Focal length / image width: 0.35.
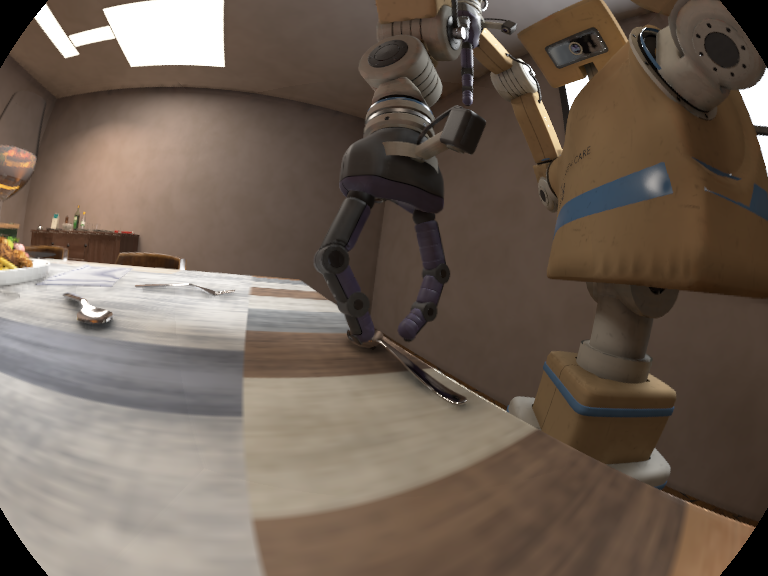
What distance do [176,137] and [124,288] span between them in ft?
10.275

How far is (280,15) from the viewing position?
1176mm

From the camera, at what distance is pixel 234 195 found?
2487 millimetres

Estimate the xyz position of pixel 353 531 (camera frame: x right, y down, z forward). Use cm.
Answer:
(-0.8, 6.8, 5.2)

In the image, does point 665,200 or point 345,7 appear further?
point 345,7

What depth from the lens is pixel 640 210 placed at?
155mm

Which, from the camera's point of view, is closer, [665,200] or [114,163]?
[665,200]

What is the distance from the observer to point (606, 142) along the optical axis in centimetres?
20.0

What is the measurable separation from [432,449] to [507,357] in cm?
173.6

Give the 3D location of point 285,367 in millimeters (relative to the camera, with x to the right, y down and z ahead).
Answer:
(-63, 51, 158)

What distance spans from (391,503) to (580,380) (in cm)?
30.9

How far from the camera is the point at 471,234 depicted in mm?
1974

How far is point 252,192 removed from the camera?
2.576 m

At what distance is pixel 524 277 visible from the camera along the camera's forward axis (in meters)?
1.529

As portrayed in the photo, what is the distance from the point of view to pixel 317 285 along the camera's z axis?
3087 mm

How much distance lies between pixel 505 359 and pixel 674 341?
1.089 meters

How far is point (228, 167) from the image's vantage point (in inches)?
94.25

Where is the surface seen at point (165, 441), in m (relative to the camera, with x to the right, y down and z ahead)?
(-0.081, 0.057, 0.064)

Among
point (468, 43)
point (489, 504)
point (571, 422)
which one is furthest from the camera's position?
point (468, 43)

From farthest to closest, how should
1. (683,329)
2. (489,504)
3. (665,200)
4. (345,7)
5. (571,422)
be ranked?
(345,7) → (683,329) → (571,422) → (665,200) → (489,504)

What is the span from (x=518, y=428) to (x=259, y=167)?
10.459 ft

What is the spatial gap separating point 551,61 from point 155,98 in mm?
3818

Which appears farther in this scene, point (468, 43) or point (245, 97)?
point (245, 97)
